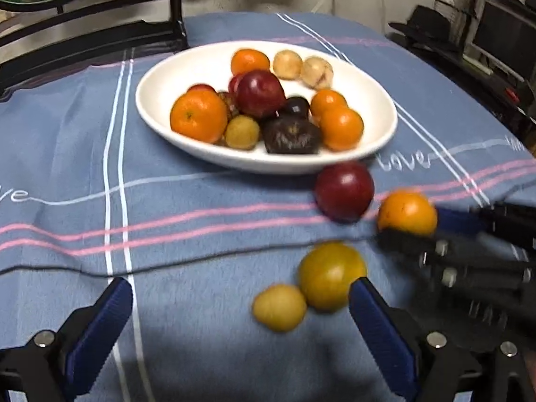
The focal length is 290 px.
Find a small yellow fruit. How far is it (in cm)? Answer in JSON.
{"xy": [280, 308], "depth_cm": 13.5}
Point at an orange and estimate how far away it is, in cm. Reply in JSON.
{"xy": [407, 212], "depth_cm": 15.6}
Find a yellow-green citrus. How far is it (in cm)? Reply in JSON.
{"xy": [332, 276], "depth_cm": 13.5}
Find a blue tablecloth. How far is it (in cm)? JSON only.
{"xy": [27, 164], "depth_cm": 22.6}
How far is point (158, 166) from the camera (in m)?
0.223
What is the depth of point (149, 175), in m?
0.216
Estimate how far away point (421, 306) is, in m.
0.147
